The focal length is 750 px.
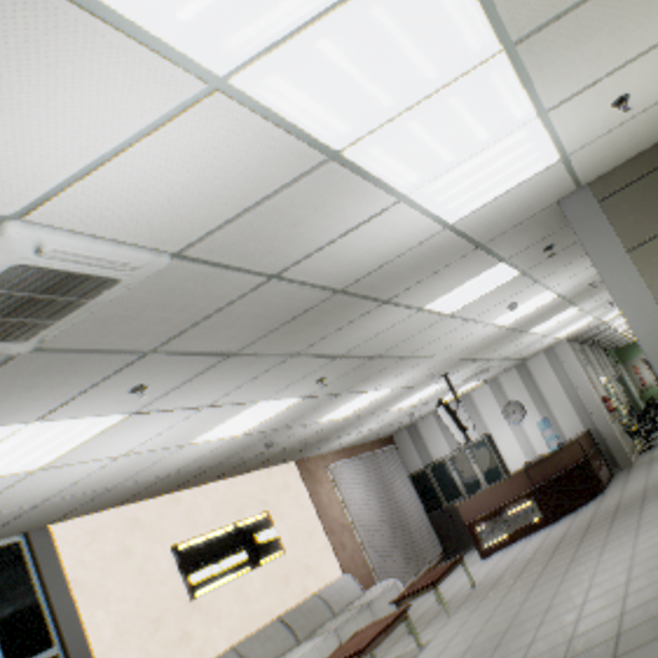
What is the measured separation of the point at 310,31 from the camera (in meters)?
2.72

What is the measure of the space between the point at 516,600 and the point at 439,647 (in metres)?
1.07

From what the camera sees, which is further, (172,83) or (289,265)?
(289,265)

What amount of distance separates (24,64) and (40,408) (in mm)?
3488

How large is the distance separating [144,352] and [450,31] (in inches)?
125

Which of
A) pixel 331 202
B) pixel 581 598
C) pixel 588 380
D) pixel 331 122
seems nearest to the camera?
pixel 331 122

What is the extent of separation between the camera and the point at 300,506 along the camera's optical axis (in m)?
14.2

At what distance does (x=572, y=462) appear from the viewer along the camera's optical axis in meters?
14.6

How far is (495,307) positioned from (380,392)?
2.84 metres

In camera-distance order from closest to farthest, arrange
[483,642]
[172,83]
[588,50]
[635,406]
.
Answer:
[172,83] < [588,50] < [483,642] < [635,406]

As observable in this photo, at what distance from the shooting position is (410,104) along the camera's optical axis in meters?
3.52

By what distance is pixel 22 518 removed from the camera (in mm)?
8526

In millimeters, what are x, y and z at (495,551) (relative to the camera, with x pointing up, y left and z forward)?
(-4296, -3338, 14784)

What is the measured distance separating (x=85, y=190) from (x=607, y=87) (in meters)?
3.00

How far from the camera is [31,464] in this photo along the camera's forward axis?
22.1 feet

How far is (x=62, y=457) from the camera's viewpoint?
274 inches

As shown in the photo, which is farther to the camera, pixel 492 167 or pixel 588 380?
pixel 588 380

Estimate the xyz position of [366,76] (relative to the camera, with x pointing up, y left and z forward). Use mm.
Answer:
(1086, -170, 3139)

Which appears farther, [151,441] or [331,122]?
[151,441]

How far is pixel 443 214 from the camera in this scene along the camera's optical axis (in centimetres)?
522

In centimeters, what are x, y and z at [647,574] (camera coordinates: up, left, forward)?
(-235, -307, 698)

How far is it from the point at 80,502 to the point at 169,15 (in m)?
7.55

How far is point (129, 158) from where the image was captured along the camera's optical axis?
308 cm
